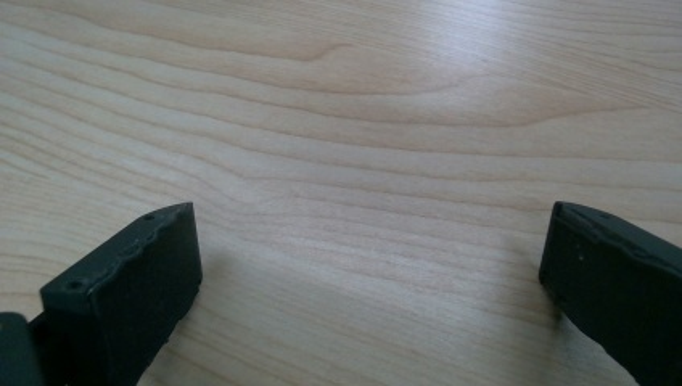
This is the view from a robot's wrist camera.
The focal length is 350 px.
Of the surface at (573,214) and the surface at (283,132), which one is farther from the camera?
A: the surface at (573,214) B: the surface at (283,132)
B
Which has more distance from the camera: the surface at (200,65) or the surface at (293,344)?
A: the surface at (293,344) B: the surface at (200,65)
B
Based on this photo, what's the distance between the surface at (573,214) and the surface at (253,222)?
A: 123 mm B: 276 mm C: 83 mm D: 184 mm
C
